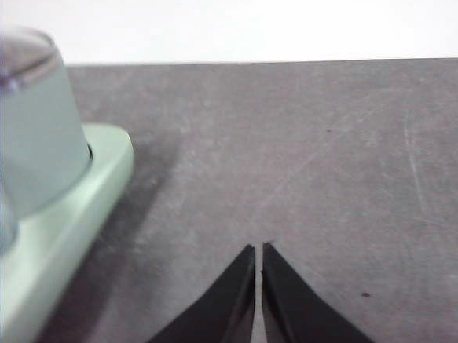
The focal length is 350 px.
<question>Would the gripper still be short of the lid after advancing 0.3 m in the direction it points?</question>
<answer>No</answer>
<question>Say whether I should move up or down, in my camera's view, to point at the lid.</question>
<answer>Up</answer>
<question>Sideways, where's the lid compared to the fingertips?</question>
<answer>Left: 0.148 m</answer>
